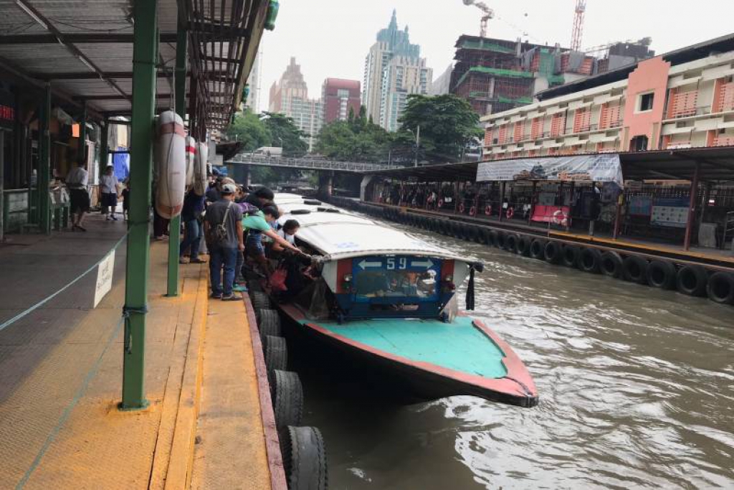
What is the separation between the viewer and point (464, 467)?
499 centimetres

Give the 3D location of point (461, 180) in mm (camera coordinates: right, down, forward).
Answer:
(5642, -3832, 32031)

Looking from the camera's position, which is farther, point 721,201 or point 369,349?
point 721,201

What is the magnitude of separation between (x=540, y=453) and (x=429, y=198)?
31.1 m

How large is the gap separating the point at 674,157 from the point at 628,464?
12007mm

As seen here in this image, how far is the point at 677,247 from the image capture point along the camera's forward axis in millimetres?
15797

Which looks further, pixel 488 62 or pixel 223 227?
pixel 488 62

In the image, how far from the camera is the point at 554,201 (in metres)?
23.3

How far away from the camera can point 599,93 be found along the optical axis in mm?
39906

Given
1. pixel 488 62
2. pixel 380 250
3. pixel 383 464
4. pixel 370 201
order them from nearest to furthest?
pixel 383 464 → pixel 380 250 → pixel 370 201 → pixel 488 62

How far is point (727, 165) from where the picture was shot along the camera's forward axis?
14508 millimetres

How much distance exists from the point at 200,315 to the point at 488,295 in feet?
28.0

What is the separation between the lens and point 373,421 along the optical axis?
5.63 meters

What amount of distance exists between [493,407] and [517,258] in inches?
570

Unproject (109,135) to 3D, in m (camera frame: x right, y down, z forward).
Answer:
(-9.92, -4.19, 20.75)

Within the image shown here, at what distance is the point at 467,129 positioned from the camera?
63062mm

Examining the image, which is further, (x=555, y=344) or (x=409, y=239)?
(x=555, y=344)

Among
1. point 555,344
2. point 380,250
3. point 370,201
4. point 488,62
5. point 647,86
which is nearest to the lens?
point 380,250

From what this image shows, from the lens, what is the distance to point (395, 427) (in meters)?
5.57

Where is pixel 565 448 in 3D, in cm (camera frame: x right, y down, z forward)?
(199, 204, 541)

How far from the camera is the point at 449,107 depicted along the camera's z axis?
62.0 metres

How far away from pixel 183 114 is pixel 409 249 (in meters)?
3.41

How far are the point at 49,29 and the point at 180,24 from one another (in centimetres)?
188
